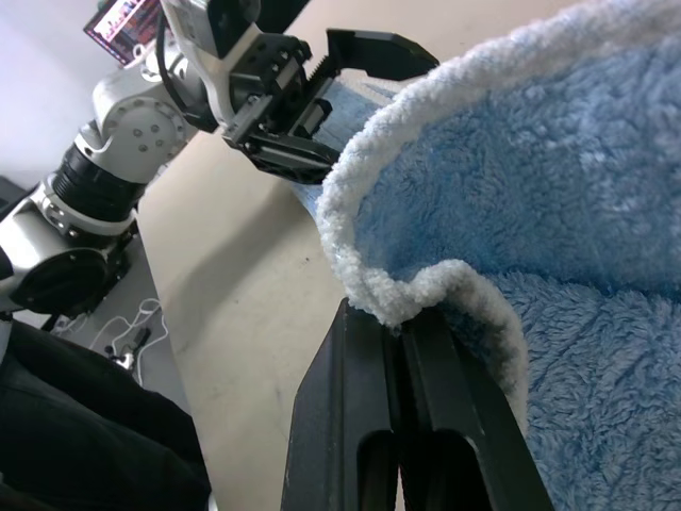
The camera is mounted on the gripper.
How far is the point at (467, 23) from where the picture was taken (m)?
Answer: 0.310 meters.
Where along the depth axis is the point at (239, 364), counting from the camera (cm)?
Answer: About 28.2 centimeters.
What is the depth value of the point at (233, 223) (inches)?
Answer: Roughly 15.1 inches.
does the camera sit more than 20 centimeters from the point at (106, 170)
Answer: Yes.
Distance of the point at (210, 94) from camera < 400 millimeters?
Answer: Yes.
